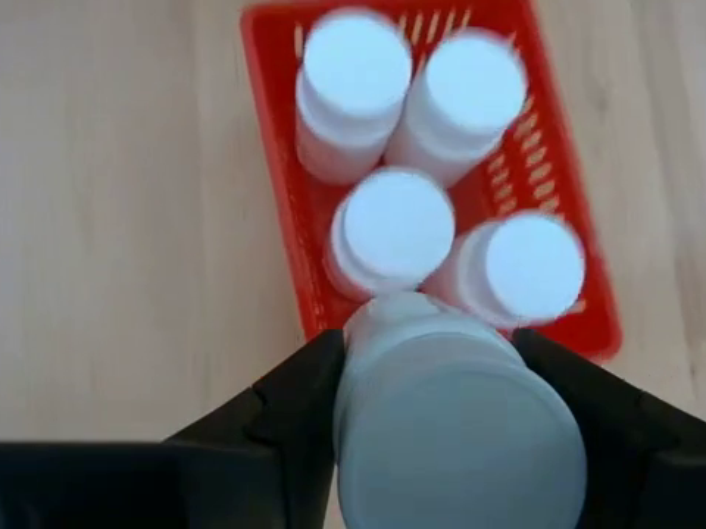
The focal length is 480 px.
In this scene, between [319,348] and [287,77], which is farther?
[287,77]

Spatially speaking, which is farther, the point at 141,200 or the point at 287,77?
the point at 141,200

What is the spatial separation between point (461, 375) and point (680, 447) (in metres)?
0.028

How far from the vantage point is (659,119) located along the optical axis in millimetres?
266

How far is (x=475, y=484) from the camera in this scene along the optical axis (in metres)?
0.071

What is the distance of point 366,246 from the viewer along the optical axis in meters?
0.156

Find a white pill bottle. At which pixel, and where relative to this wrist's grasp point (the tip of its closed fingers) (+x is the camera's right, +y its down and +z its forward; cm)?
[447,419], offset (0.0, 0.3, -3.8)

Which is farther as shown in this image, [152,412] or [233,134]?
[233,134]

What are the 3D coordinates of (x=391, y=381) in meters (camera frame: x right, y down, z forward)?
(0.006, 0.018, 0.071)

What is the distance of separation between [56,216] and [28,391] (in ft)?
0.248

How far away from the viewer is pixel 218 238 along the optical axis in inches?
8.79

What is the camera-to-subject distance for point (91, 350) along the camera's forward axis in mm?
209

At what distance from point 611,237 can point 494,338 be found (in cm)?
20.5

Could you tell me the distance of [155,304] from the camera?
21.5 centimetres

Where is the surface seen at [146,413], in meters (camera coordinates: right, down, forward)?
(-0.089, 0.065, 0.208)

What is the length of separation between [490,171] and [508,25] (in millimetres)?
61

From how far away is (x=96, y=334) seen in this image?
210mm

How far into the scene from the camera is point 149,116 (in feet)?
0.743
